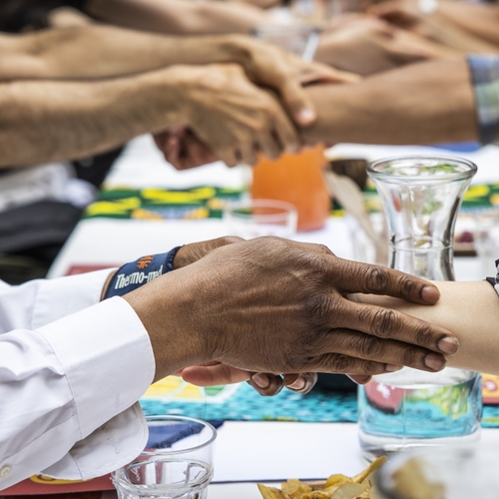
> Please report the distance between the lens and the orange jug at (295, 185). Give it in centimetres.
approximately 156.6 cm
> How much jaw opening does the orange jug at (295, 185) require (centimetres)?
approximately 11.5 cm
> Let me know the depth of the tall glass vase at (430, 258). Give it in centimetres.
approximately 92.2 cm
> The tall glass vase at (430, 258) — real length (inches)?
approximately 8.5 in
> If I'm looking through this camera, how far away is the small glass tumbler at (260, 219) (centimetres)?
approximately 142.0 cm
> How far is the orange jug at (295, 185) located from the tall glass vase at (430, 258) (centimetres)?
approximately 65.6 cm
